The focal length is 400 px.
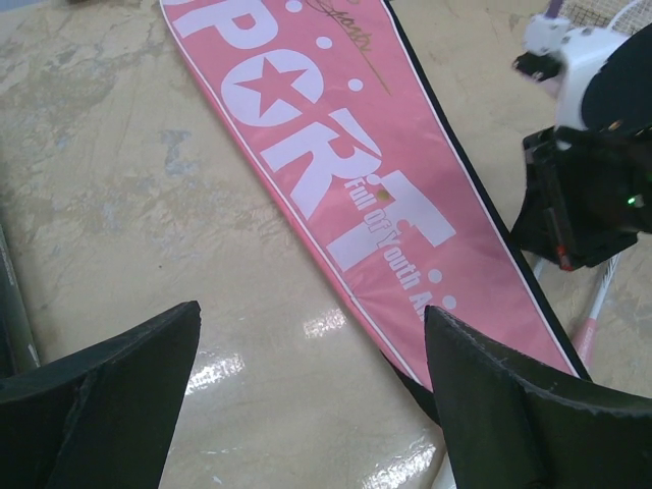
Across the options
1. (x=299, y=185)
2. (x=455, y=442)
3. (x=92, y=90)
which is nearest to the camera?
(x=455, y=442)

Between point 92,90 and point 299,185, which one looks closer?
point 299,185

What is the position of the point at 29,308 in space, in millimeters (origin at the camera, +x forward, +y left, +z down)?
(339, 262, 52)

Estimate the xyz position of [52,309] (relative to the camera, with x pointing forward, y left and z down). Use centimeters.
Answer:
(34.0, 24.2, 5.3)

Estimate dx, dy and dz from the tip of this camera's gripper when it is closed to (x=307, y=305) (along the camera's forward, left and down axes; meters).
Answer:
(0.200, 0.014, 0.026)

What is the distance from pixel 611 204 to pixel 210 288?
0.305m

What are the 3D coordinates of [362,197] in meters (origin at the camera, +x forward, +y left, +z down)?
(0.360, -0.027, -0.046)

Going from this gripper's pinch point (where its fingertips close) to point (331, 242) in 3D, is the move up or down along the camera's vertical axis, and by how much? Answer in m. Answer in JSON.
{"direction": "up", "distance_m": 0.029}

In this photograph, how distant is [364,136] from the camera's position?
1.267ft

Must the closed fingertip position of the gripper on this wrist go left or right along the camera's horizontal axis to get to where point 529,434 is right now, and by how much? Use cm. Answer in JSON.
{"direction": "right", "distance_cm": 4.4}

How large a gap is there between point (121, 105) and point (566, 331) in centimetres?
48.9

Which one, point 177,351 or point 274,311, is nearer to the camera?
point 177,351

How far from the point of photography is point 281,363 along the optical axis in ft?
1.085

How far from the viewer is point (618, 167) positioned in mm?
226

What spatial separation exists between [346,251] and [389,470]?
17.7 centimetres

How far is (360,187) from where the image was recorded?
0.363m

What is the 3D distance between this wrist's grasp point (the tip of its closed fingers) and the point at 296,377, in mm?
198

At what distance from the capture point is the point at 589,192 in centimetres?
24.6

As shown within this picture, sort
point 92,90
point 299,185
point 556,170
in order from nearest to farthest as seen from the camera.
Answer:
point 556,170
point 299,185
point 92,90

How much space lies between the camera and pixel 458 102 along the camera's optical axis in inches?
16.92

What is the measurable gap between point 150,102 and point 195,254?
18.3 cm

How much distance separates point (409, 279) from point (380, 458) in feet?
0.468

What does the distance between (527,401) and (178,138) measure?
40.8cm

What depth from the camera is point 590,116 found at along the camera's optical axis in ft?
0.575

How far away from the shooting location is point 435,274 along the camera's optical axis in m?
0.330

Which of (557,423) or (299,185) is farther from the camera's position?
(299,185)

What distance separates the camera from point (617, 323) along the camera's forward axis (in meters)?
0.352
